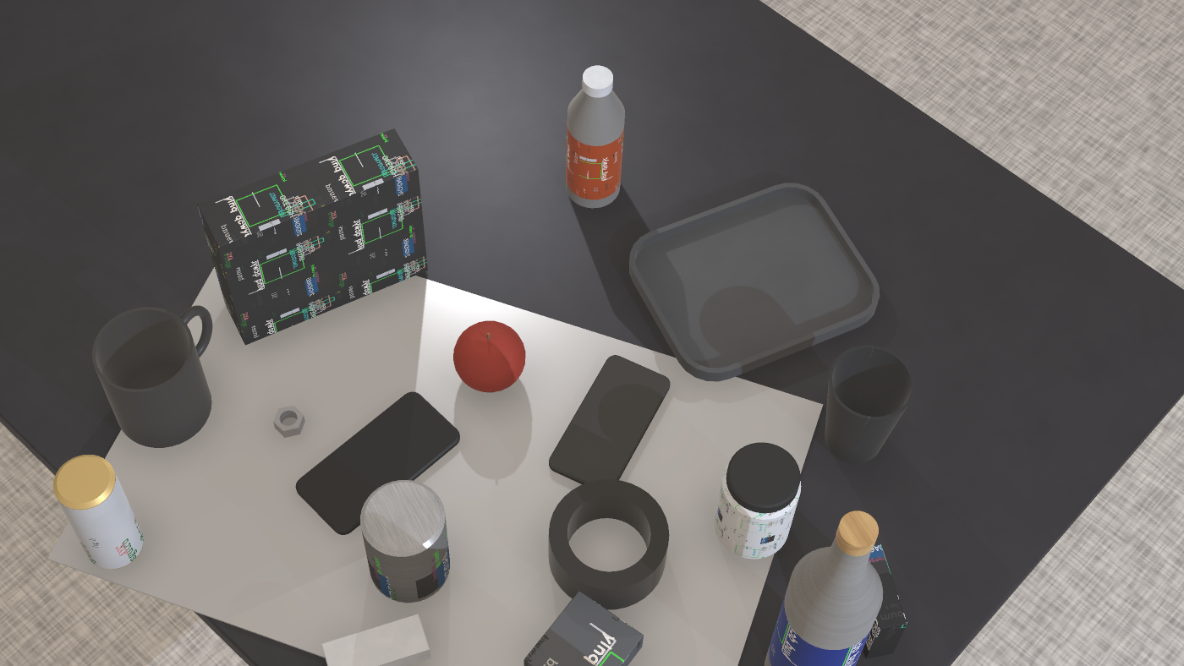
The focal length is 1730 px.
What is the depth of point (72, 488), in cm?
148.8
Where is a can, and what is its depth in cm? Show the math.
Location: (406, 540)
Endpoints: (365, 549), (446, 533)
Size in pixels = sqrt((446 - 365)^2 + (549 - 533)^2) = 83 px
Real size: about 7.2 cm
Distance from the camera = focal length * real size / size in pixels = 1730 * 7.2 / 83 = 150.1 cm
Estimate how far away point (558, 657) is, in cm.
152.9
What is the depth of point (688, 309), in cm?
175.7
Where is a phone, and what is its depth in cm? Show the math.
Location: (610, 422)
Endpoints: (579, 407), (640, 440)
Size in pixels = sqrt((640 - 579)^2 + (440 - 407)^2) = 69 px
Real size: about 6.8 cm
Distance from the camera = focal length * real size / size in pixels = 1730 * 6.8 / 69 = 170.5 cm
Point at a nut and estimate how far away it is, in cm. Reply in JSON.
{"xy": [286, 414], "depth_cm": 167.6}
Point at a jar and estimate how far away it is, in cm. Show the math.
Location: (757, 500)
Endpoints: (719, 489), (794, 511)
Size in pixels = sqrt((794 - 719)^2 + (511 - 489)^2) = 78 px
Real size: about 6.9 cm
Distance from the camera = focal length * real size / size in pixels = 1730 * 6.9 / 78 = 153.0 cm
